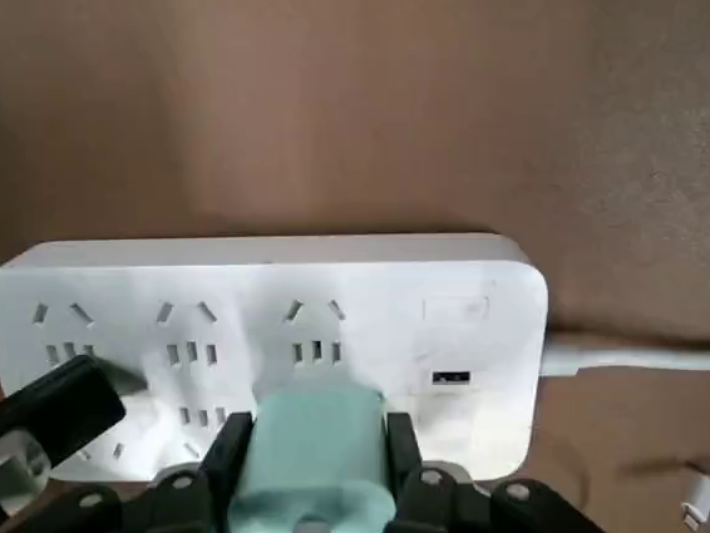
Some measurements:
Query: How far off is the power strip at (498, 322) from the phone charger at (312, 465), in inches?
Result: Estimated: 2.8 in.
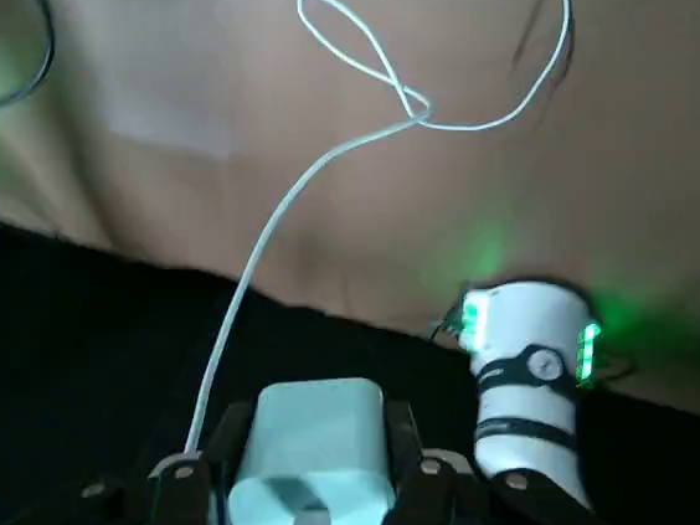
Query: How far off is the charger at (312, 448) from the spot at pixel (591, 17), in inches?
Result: Estimated: 15.5 in.
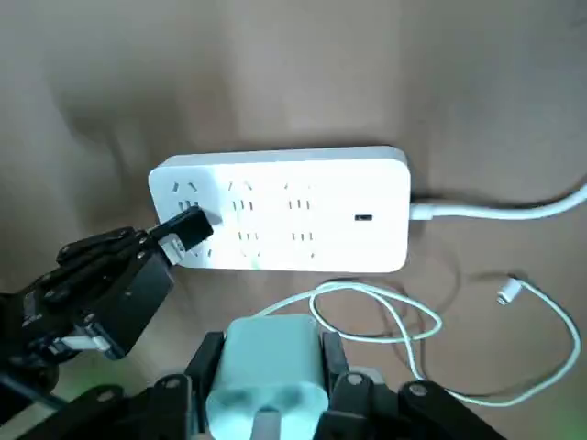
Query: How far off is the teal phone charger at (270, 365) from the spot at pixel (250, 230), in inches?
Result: Estimated: 5.6 in.
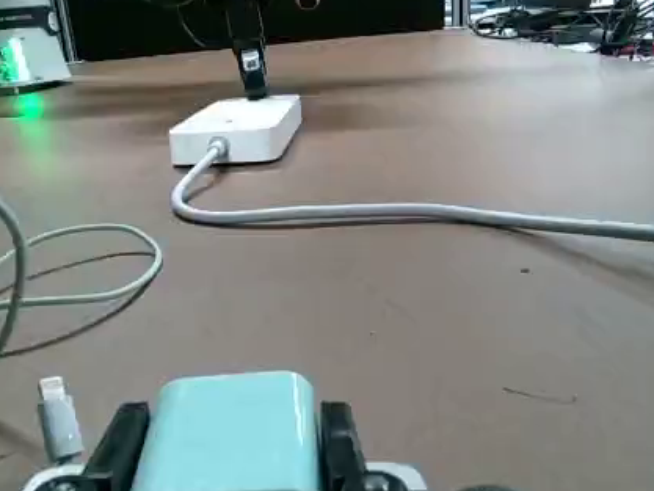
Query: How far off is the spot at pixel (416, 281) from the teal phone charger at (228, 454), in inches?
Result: Estimated: 6.0 in.
